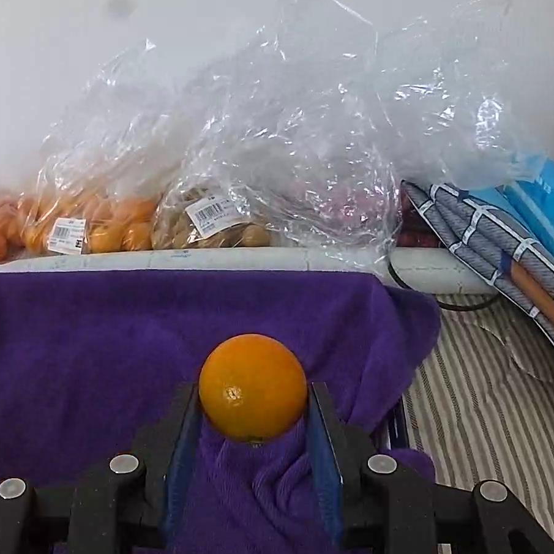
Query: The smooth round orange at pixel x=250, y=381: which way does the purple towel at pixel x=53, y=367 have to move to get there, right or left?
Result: right
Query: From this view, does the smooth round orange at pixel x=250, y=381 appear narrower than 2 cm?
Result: no
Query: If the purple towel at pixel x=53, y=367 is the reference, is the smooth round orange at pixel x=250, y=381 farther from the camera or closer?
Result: closer
